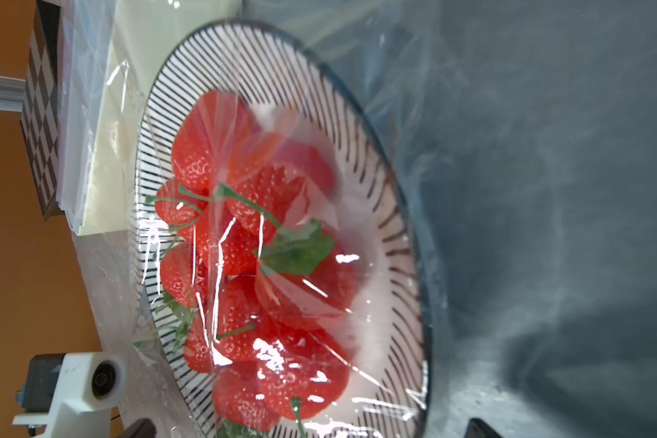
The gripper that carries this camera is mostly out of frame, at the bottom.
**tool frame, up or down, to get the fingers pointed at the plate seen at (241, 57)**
up

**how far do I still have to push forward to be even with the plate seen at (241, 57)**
about 7.0 centimeters

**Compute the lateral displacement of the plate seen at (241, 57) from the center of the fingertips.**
left by 2.6 centimeters

